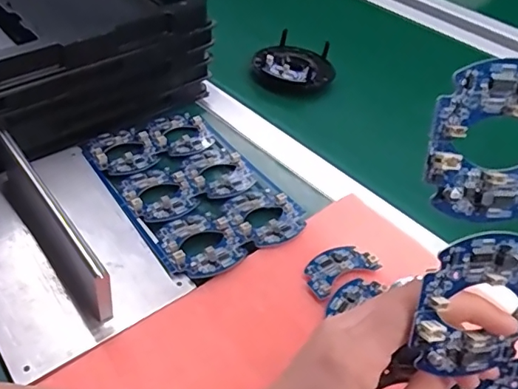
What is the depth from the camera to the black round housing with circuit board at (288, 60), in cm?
61.2
